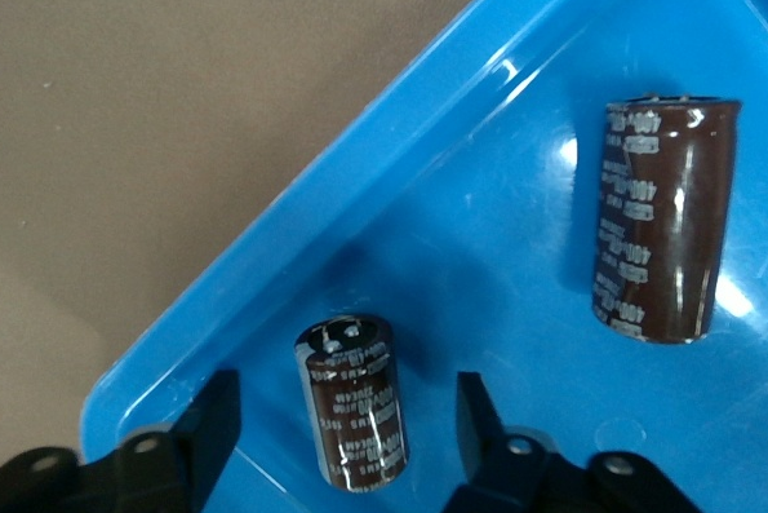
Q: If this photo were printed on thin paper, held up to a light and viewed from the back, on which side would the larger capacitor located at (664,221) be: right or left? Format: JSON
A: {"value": "left"}
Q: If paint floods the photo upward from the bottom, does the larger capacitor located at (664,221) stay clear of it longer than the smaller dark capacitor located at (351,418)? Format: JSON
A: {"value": "yes"}
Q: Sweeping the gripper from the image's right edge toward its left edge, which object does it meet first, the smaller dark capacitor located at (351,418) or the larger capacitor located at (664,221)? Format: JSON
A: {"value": "the larger capacitor"}
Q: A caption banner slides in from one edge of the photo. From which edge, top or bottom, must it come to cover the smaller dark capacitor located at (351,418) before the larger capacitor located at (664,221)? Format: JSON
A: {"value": "bottom"}
